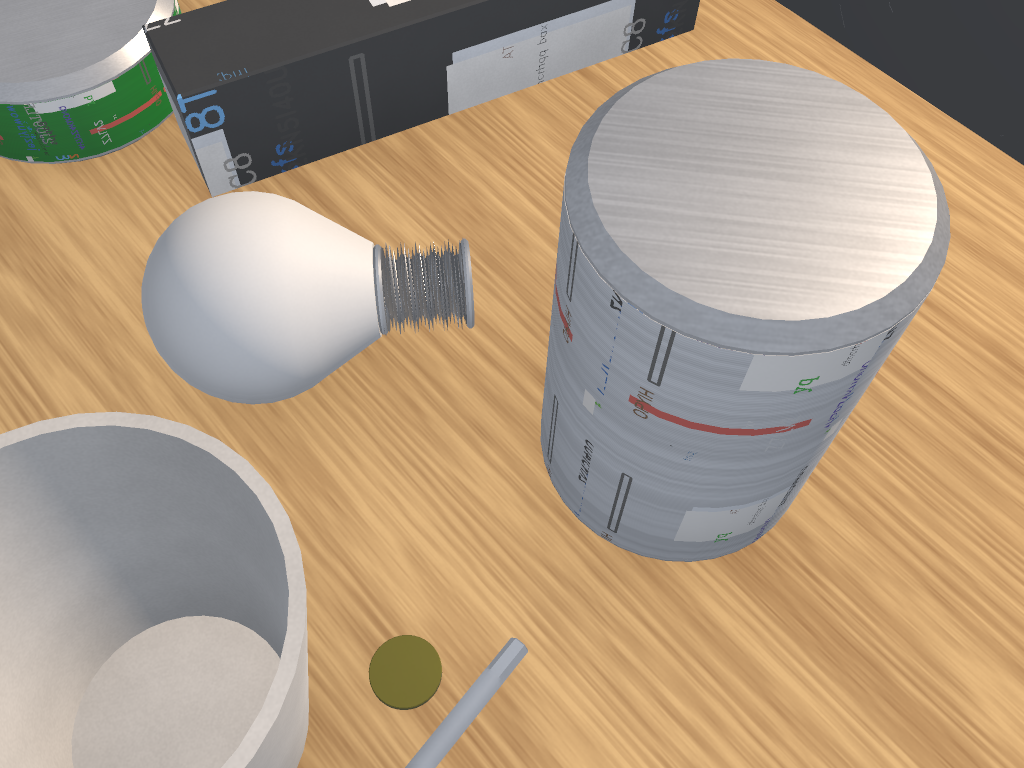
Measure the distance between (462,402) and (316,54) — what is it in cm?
11.6

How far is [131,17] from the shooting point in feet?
1.035

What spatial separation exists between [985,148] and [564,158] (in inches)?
5.85

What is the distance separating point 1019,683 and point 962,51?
0.377 m

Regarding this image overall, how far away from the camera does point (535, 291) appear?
306 mm

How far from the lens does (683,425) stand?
0.196 meters

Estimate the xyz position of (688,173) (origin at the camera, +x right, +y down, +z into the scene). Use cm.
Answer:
(3.4, -4.0, 18.5)

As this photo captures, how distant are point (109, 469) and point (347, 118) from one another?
167 millimetres

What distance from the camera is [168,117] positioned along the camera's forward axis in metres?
0.336

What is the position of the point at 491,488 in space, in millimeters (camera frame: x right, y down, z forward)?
(-6, 29, 271)

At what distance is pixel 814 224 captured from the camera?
179mm

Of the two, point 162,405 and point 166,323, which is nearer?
point 166,323

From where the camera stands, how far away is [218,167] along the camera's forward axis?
313mm

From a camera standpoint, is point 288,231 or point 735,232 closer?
point 735,232

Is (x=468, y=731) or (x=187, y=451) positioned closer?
(x=187, y=451)

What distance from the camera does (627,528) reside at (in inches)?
9.69

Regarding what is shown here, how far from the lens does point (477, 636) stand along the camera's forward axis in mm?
249
